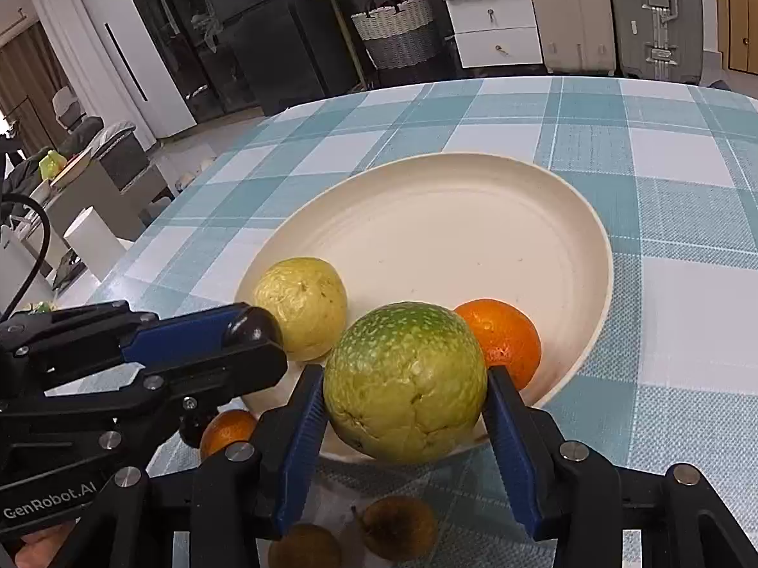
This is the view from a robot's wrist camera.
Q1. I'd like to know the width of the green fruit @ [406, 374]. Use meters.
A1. Close to 0.045 m.

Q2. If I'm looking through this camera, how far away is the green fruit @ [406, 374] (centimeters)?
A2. 9.6 cm or so.

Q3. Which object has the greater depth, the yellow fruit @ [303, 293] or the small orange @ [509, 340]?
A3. It would be the yellow fruit.

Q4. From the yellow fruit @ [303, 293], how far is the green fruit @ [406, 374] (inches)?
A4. approx 3.5 in

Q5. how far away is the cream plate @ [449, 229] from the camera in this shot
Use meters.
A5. I'd say 0.229 m.

